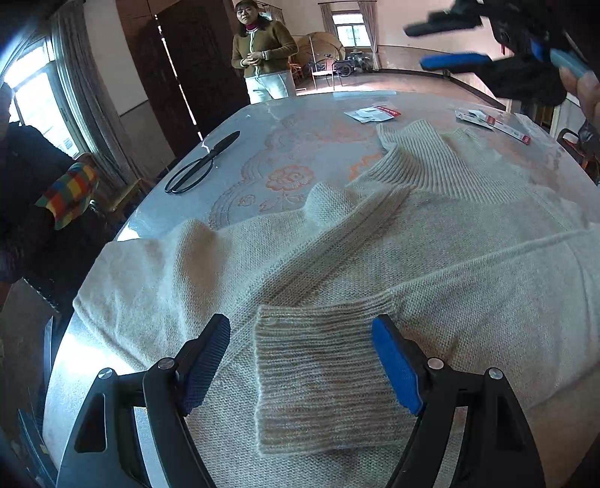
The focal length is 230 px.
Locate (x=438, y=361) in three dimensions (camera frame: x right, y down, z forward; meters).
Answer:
(0.053, 0.040, 0.070)

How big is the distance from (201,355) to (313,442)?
2.65 inches

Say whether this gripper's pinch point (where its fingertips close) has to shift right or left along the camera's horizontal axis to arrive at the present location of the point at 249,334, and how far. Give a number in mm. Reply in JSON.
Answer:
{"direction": "left", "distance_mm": 31}

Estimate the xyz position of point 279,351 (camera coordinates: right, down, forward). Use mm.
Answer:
(-12, 53, 120)

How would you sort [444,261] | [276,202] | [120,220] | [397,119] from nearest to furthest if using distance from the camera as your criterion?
1. [444,261]
2. [276,202]
3. [397,119]
4. [120,220]

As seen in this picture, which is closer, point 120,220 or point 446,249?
point 446,249

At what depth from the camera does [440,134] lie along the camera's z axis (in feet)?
0.885

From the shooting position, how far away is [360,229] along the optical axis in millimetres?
167

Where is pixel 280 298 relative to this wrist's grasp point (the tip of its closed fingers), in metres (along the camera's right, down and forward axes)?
(-0.012, -0.008, 0.015)

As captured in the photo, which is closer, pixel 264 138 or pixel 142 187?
pixel 264 138

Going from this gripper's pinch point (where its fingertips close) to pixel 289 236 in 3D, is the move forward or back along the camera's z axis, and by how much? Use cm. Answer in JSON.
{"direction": "forward", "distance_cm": 5.6}

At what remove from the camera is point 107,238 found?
1.300 m

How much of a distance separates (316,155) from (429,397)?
11.31 inches

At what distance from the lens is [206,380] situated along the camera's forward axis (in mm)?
78

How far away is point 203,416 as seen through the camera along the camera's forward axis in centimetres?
10.5

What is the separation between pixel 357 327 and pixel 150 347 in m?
0.152

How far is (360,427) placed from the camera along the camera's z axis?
0.289 ft

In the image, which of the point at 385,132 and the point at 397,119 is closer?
the point at 385,132

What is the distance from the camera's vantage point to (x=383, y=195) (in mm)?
184

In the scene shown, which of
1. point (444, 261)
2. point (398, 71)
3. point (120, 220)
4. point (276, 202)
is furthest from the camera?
point (398, 71)

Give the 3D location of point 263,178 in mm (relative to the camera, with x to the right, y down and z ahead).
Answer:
(-44, -94, 268)

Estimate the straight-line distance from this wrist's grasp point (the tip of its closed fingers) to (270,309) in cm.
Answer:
1.8

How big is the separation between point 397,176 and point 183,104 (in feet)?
10.904

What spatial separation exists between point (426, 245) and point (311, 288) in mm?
92

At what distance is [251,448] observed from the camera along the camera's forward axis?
0.302 feet

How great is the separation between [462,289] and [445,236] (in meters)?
0.052

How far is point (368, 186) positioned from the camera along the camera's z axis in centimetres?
20.9
